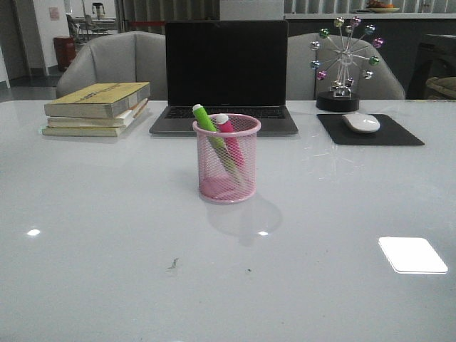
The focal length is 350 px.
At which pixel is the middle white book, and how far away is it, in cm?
(122, 119), 71.4 cm
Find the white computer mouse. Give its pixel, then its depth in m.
(360, 122), 0.707 m
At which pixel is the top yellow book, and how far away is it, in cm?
(100, 102), 70.3 cm
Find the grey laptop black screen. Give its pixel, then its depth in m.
(231, 66), 0.872 m
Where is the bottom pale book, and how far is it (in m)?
(114, 132), 0.706 m
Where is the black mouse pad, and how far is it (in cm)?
(343, 132), 72.2 cm
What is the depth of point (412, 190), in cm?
49.6
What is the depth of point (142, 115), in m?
0.849
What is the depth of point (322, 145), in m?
0.662
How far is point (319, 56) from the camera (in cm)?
114.5
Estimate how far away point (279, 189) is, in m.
0.503
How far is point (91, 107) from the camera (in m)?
0.696
